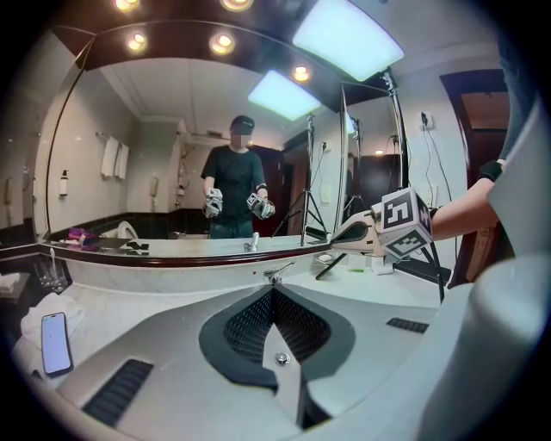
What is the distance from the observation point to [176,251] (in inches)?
25.68

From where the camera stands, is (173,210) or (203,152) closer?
(173,210)

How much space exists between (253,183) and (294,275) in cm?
83.1

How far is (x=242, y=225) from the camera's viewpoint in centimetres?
111.6

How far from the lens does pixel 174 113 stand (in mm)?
1134

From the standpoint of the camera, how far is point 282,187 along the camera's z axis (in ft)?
7.02

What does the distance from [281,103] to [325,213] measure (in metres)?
0.91

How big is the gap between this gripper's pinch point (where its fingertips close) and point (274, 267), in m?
0.40

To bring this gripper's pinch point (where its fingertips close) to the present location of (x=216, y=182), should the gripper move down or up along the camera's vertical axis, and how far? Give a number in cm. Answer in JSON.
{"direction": "up", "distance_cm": 34.8}

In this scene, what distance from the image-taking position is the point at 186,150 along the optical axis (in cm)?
172.5

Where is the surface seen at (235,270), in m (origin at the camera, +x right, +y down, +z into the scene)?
(-0.129, 0.175, 0.415)

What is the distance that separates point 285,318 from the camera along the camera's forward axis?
8.2 centimetres

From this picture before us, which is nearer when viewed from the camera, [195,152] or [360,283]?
[360,283]

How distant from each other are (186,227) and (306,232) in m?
1.93

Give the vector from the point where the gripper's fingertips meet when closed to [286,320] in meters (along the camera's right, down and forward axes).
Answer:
(0.001, 0.022, -0.029)

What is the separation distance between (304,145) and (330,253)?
1661 mm

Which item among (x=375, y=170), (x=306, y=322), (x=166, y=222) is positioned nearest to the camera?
(x=306, y=322)

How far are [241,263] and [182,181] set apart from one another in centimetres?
207.9

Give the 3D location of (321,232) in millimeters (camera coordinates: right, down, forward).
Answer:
(412, 123, 1072)

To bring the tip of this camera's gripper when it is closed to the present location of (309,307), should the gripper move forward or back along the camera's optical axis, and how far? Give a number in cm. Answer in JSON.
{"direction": "back", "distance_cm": 4.4}

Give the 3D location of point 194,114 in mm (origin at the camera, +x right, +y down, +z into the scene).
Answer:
(-1044, -1380, 1272)

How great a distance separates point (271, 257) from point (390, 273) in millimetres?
675

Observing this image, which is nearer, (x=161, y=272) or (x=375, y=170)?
(x=161, y=272)

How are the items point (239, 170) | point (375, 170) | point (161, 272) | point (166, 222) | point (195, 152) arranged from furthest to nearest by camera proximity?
point (195, 152) > point (166, 222) > point (239, 170) > point (375, 170) > point (161, 272)

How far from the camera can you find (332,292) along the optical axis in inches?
17.06

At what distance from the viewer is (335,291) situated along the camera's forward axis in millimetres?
437

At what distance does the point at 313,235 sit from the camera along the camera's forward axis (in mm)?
1189
